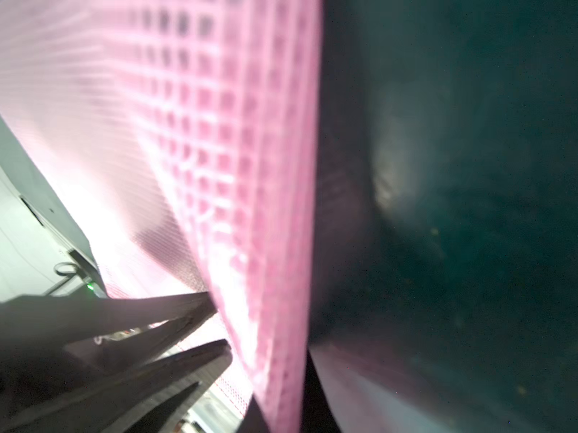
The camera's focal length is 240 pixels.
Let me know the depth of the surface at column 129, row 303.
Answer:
11.0 centimeters
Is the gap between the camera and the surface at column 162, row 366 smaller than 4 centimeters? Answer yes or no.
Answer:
no
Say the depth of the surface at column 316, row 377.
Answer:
7.4 centimeters
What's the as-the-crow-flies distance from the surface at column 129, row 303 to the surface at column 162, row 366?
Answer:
3.4 centimeters
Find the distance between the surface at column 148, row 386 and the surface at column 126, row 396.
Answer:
0.7 centimeters
